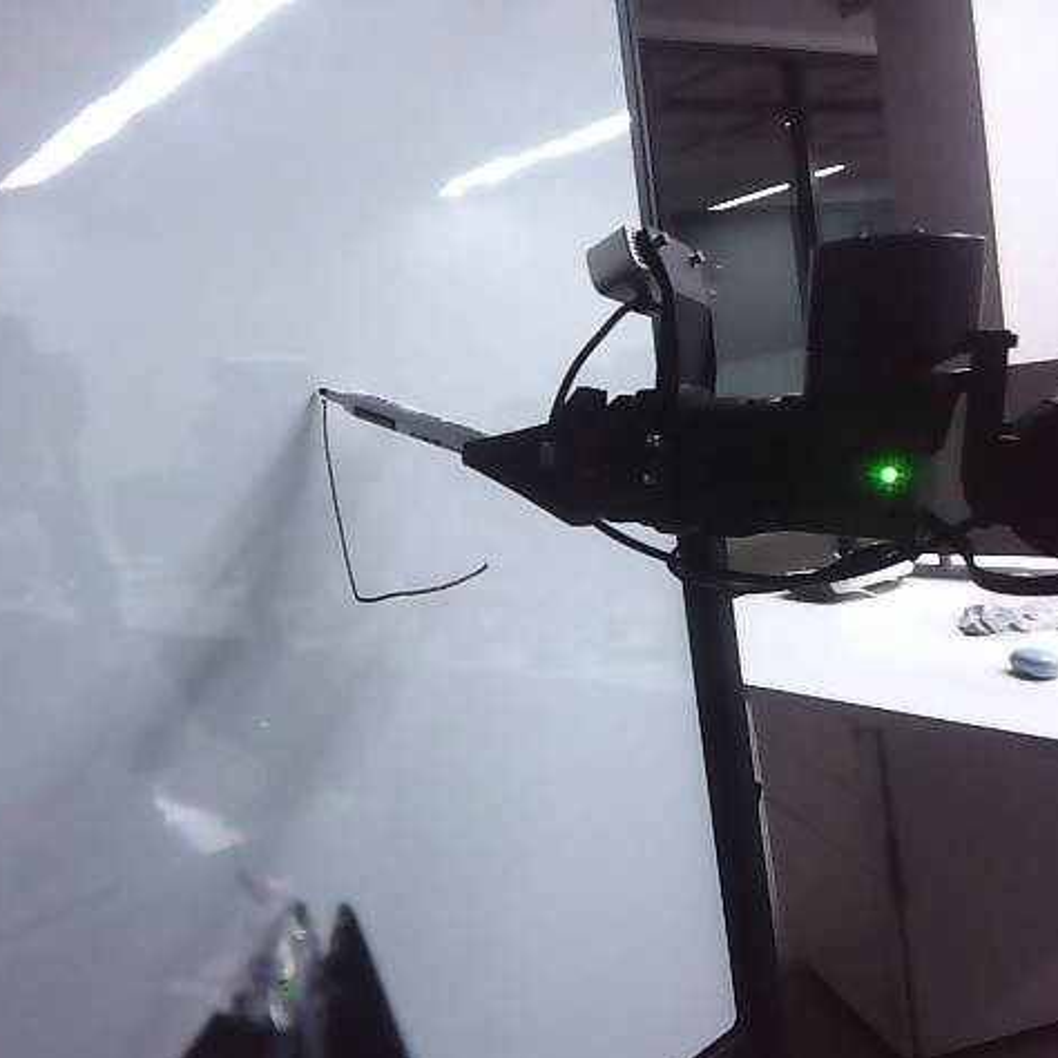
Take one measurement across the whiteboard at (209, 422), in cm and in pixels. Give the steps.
Physical span ≈ 47.0 cm
Endpoints: (209, 63), (209, 1014)
Apparent span = 1014 - 63 = 951 px
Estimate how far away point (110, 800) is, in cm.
47.1
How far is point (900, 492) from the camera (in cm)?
37.3
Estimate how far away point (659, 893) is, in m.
0.731
